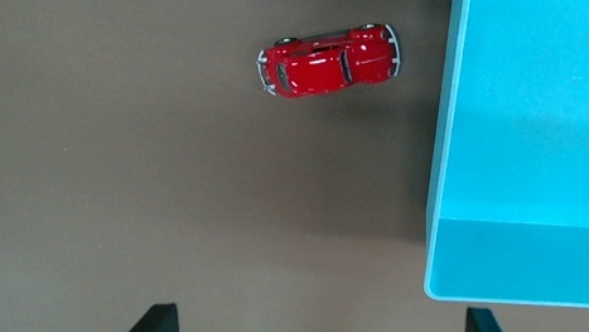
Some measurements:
[request] Quick one: is the red beetle toy under 0.069 m wide? Yes or no?
[reply] Yes
[request] I want to know how far the red beetle toy seen at (328, 63) is from the blue box seen at (558, 260).
[reply] 0.266 m
[request] What is the longest dimension of the red beetle toy?
[reply] 0.119 m
[request] How much distance separates the camera from the blue box?
[reply] 0.433 m
